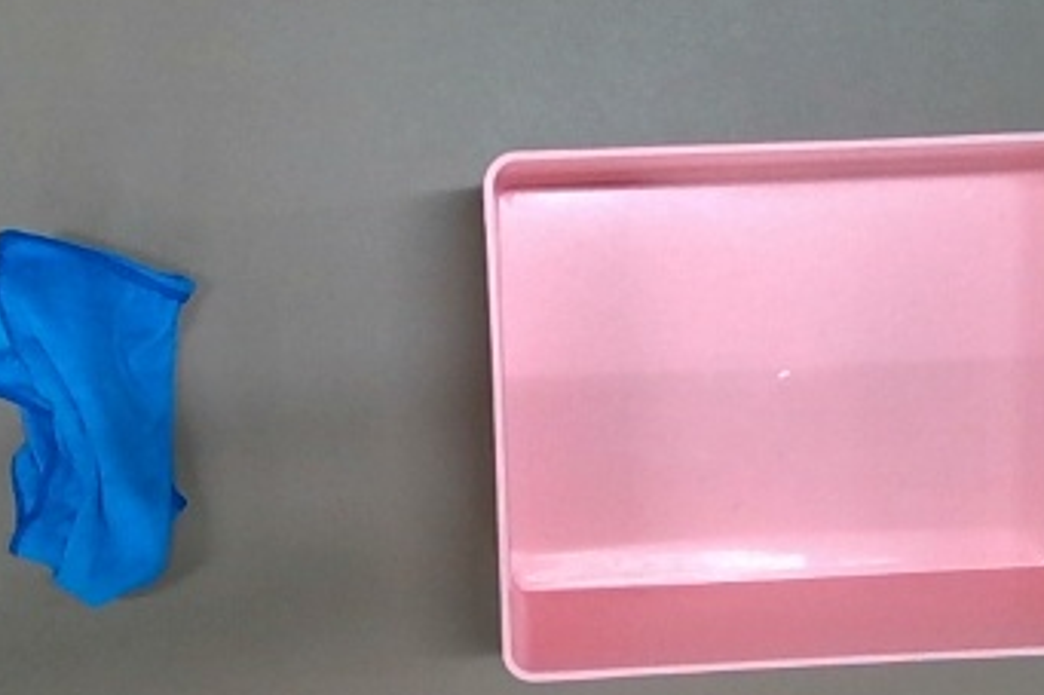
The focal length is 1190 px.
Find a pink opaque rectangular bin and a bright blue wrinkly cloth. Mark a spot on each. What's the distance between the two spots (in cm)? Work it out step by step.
Pink opaque rectangular bin: pixel (846, 402), depth: about 62.2 cm
Bright blue wrinkly cloth: pixel (68, 329), depth: about 59.0 cm
Difference across the image: about 40.0 cm
Depth difference = 62.2 - 59.0 = 3.2 cm
Total distance = sqrt(difference across the image^2 + depth difference^2) = sqrt(40.0^2 + 3.2^2) = 40.1 cm
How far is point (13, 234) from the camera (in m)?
0.60
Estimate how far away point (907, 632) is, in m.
0.57
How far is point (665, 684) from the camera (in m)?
0.65
